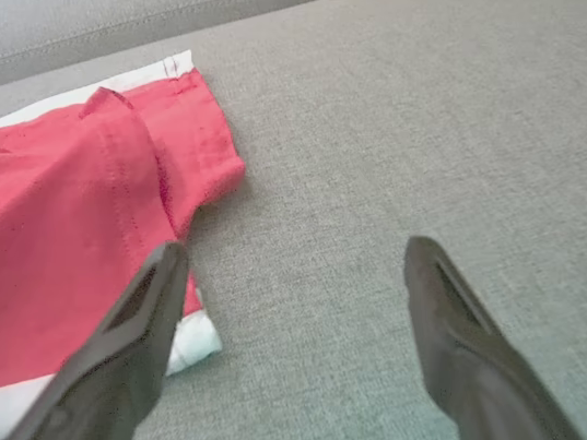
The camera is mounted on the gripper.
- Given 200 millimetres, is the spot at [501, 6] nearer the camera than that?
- no
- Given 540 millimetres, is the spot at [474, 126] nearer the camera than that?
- yes
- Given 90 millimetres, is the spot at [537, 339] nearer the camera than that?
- no
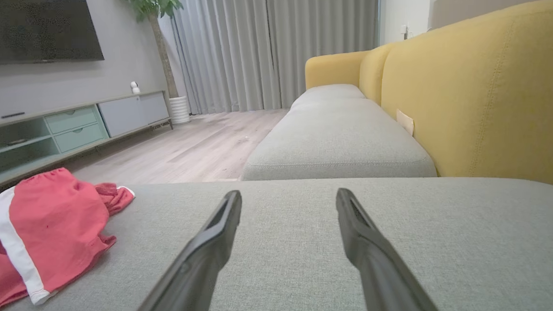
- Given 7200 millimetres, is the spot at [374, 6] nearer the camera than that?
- yes
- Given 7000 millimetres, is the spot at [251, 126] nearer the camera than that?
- yes
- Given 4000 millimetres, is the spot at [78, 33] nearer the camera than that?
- yes
